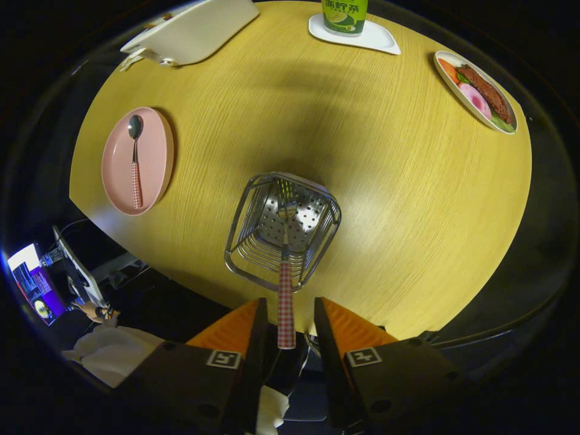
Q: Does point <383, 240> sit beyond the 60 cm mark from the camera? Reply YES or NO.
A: NO.
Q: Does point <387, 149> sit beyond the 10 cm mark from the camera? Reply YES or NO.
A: YES.
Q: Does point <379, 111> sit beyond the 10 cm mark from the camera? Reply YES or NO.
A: YES.
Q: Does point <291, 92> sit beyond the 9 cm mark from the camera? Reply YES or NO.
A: YES.
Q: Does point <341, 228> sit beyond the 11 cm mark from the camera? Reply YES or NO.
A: YES.
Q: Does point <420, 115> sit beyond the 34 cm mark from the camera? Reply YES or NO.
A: NO.
